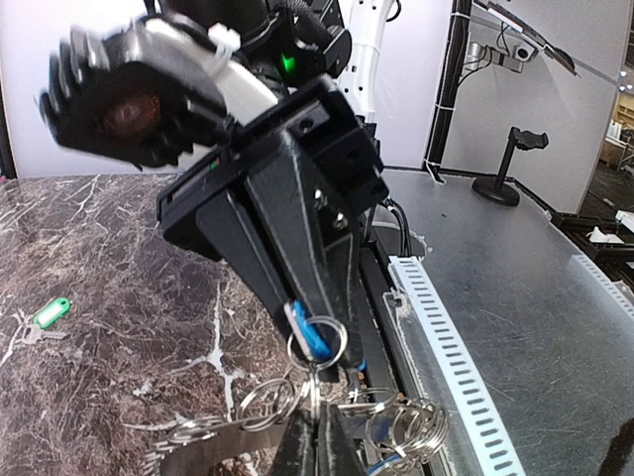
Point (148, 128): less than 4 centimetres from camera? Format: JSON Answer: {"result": false}
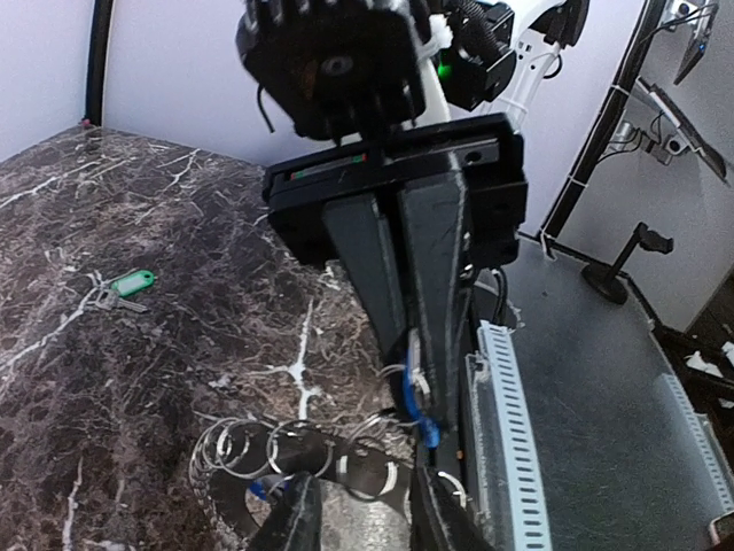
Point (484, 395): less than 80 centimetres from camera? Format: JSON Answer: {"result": true}
